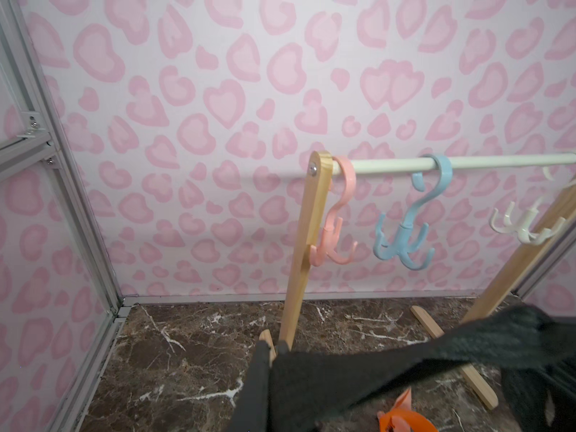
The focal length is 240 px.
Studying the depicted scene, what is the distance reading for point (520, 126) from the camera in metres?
0.54

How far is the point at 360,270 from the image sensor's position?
69.7 cm

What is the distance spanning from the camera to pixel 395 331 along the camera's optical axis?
2.062 ft

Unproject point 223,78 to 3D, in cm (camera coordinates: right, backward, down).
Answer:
(-11.1, -40.5, -21.9)

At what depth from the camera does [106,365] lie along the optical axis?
1.541 ft

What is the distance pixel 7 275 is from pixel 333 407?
0.52 metres

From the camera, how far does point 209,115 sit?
0.43 meters

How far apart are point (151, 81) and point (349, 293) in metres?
0.66

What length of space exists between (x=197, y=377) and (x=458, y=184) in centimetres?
70.1

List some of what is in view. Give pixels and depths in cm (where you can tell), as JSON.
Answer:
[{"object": "blue hook", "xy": [404, 243]}, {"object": "pink hook", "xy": [335, 238]}, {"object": "white hook", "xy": [524, 228], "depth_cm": 37.1}, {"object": "strap", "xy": [381, 370]}]

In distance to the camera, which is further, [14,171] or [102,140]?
[102,140]

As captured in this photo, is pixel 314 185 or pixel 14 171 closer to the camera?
pixel 314 185

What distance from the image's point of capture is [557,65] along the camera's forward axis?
0.48 meters

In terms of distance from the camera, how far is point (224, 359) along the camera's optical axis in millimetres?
514

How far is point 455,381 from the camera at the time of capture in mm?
550

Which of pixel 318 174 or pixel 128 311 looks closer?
pixel 318 174

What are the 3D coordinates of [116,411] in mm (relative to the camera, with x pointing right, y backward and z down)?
(-308, -415, 329)

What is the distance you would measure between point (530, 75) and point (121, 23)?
718 mm
